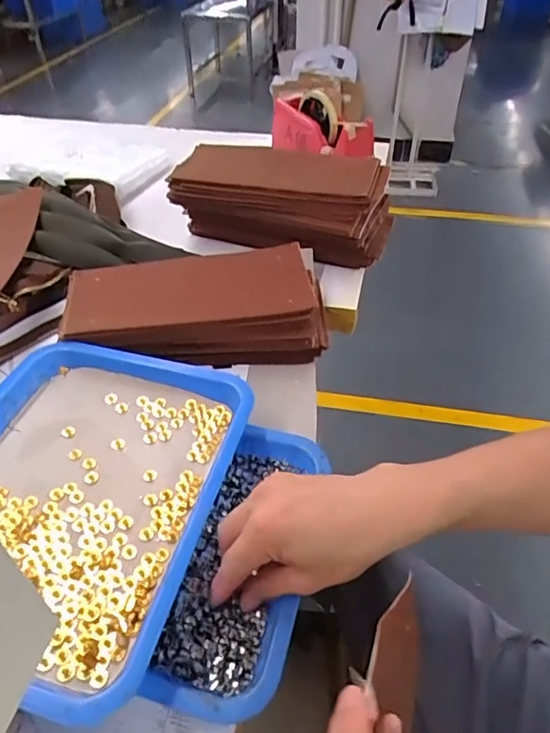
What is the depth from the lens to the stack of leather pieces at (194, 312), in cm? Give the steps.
Edges: (59, 332), (322, 302)
Physical size across the line of sight ≈ 29.0 cm
Apparent size = sqrt((322 - 59)^2 + (332 - 302)^2) = 265 px
Focal length ≈ 530 px
Depth = focal length * physical size / apparent size = 530 * 29.0 / 265 = 58.0 cm
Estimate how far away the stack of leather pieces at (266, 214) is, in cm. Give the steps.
Edges: (167, 194), (391, 215)
Physical size across the line of sight ≈ 30.7 cm
Apparent size = sqrt((391 - 167)^2 + (215 - 194)^2) = 225 px
Depth = focal length * physical size / apparent size = 530 * 30.7 / 225 = 72.3 cm
